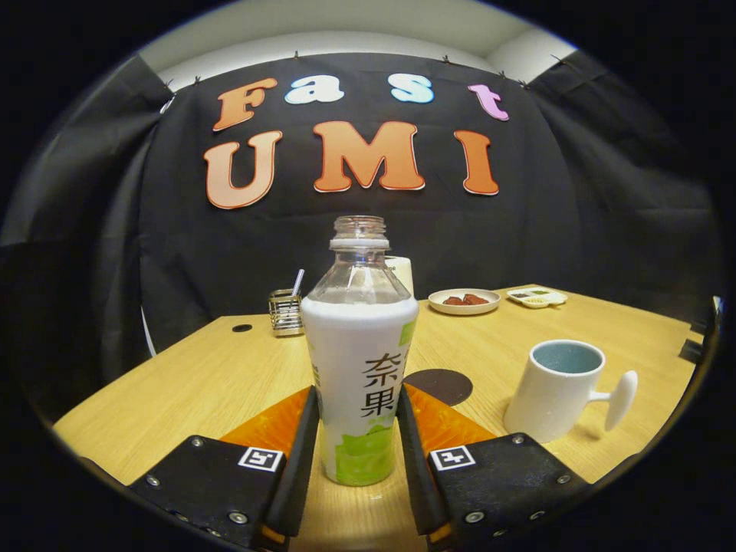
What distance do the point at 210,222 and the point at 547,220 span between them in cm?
127.2

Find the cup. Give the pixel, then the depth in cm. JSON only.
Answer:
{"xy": [556, 391], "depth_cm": 11.3}

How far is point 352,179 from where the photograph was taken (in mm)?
714

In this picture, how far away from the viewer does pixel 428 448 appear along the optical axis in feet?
0.24

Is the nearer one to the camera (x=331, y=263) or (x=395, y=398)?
(x=395, y=398)

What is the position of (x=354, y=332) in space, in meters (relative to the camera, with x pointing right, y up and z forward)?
(-0.005, -0.025, 0.095)

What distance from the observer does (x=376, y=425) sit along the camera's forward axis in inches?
4.30

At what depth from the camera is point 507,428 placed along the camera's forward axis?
15.1cm

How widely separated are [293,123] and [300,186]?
0.30 metres

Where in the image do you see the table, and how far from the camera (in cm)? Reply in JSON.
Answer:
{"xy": [184, 391], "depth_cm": 24.8}

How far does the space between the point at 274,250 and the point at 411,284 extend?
460 millimetres

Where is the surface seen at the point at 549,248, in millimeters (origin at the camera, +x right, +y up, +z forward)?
(755, 142, 846)

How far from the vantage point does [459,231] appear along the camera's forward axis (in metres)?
0.78

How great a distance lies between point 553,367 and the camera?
0.17 m

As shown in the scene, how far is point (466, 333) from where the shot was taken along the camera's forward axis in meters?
0.44

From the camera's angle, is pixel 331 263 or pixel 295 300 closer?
pixel 295 300

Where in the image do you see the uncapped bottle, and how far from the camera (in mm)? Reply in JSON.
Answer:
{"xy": [359, 368], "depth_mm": 99}

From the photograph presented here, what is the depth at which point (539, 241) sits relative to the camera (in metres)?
0.84

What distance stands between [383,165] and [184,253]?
734mm

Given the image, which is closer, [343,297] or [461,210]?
[343,297]
